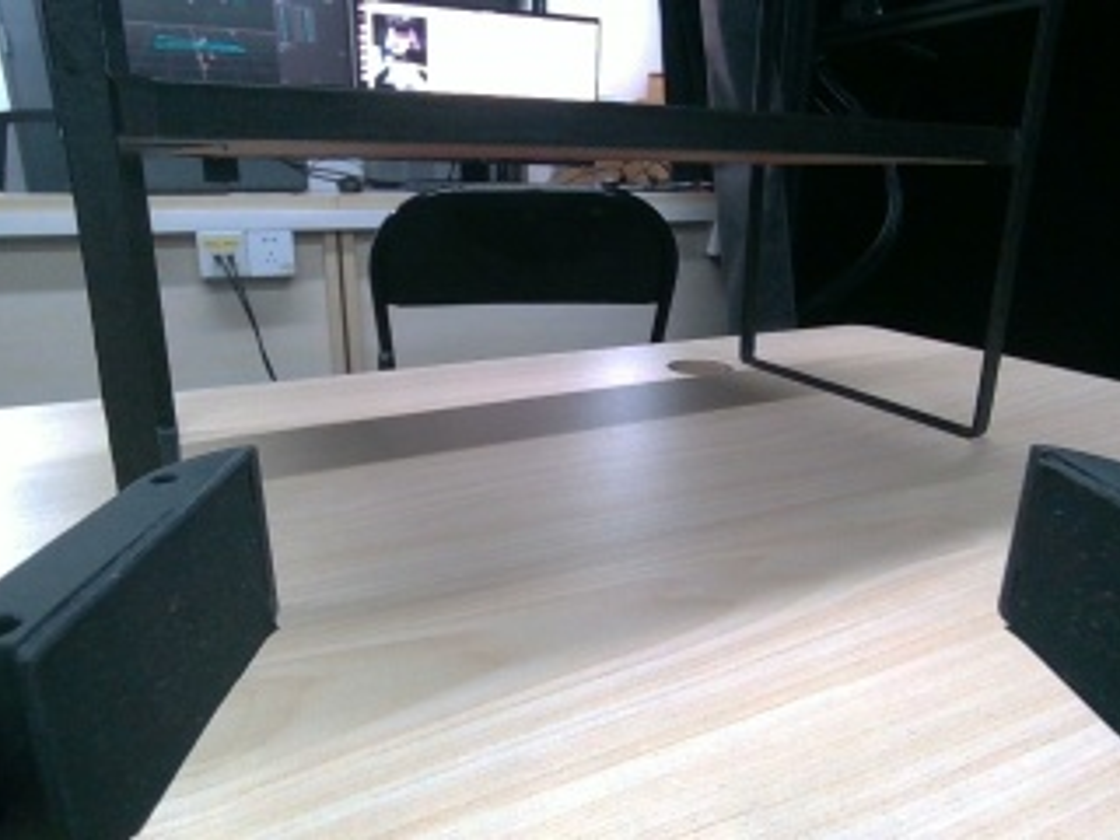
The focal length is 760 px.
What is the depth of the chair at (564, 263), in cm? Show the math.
True size ≈ 42.0 cm
Endpoints: (374, 283), (677, 252)
Size in the image = √((677 − 374)² + (283 − 252)²) = 305 px
Distance = focal length × true size ÷ size in the image = 760 × 42.0 ÷ 305 = 104.7 cm
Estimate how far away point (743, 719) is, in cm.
19.7
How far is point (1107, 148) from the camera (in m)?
1.159
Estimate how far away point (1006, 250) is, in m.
0.347
